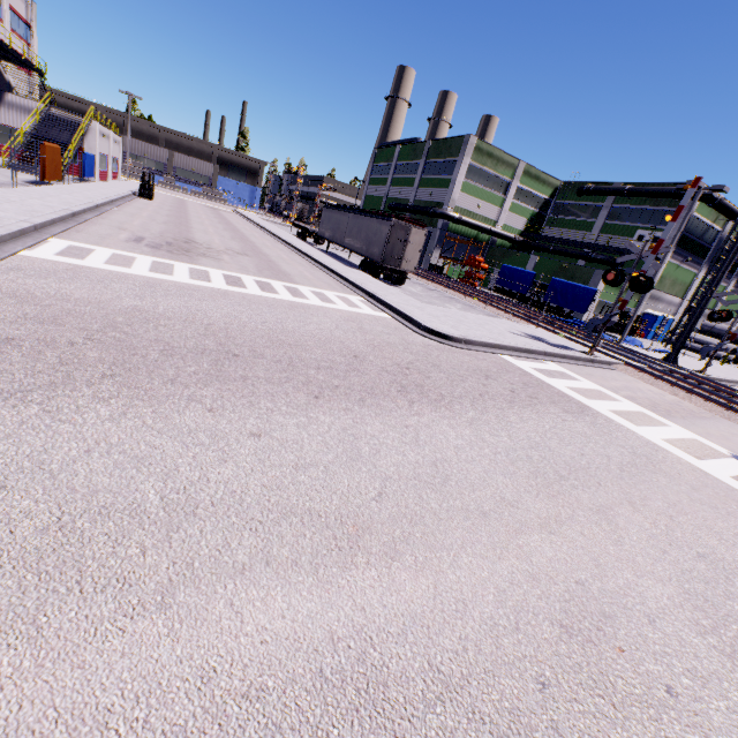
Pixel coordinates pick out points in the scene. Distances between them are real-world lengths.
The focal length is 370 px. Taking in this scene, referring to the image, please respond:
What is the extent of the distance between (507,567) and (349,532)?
1635 mm

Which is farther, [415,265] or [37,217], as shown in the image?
[415,265]

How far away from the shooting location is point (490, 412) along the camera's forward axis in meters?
7.54

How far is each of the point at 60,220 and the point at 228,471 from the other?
48.5ft

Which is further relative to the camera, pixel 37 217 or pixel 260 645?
pixel 37 217

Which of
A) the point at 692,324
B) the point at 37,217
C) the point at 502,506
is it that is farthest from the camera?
the point at 692,324

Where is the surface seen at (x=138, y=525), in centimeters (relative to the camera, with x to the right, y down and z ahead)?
(-189, 128, 303)

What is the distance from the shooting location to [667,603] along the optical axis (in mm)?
3838

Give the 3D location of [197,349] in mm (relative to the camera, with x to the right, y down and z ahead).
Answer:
(-3011, -335, 6488)

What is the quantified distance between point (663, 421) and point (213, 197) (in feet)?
269

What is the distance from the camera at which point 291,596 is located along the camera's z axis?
2816 mm

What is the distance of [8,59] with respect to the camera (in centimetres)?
3266

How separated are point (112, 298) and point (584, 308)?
29171mm

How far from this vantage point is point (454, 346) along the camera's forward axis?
1205cm

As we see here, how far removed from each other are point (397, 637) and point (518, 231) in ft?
176

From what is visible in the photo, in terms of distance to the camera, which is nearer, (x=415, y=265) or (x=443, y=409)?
(x=443, y=409)

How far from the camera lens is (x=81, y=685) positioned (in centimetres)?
203

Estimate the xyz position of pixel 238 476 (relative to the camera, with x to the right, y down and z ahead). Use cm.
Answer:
(-137, 113, 385)

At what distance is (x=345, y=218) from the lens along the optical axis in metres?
29.6

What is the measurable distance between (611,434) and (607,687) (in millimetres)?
6667

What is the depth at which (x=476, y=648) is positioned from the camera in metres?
2.83

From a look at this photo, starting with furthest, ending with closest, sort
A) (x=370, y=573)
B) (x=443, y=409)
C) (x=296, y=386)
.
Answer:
(x=443, y=409), (x=296, y=386), (x=370, y=573)

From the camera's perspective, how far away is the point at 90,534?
9.32ft
